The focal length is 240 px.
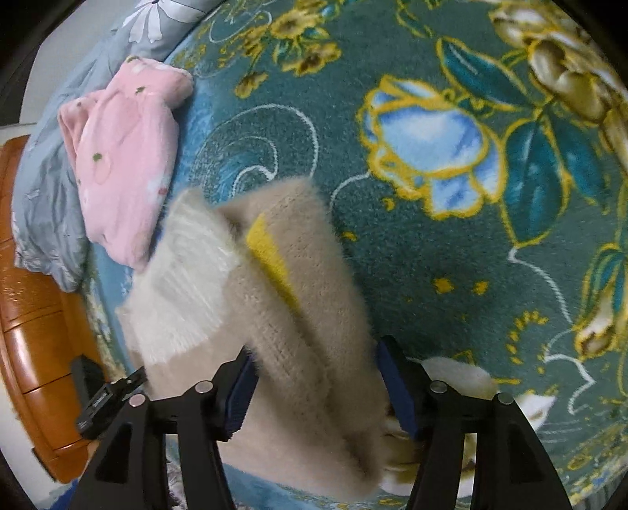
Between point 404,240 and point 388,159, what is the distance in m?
0.045

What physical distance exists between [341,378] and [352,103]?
0.154 metres

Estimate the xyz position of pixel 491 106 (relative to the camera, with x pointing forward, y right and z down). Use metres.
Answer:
(0.080, 0.092, -0.090)

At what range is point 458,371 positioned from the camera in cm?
11.5

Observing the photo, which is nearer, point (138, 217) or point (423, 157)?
point (423, 157)

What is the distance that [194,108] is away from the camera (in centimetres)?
17.6

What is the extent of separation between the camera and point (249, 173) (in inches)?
6.24

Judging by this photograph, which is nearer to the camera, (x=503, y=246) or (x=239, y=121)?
(x=503, y=246)

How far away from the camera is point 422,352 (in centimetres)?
12.6

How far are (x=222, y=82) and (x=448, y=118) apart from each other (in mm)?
191

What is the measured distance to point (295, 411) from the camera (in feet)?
0.345

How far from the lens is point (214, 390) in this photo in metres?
0.076

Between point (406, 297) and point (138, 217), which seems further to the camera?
point (138, 217)

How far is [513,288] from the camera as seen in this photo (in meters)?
0.097

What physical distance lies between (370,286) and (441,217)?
0.054 m

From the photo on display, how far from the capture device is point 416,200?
4.46 inches

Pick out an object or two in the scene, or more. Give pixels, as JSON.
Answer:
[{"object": "pink garment", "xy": [121, 156]}]

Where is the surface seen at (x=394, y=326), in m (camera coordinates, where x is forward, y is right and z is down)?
(0.131, 0.042, 0.029)
